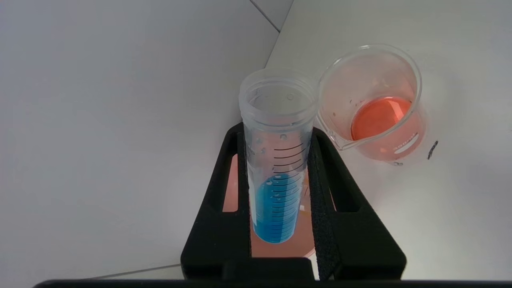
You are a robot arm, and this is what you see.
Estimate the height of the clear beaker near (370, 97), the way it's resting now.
around 10.5 cm

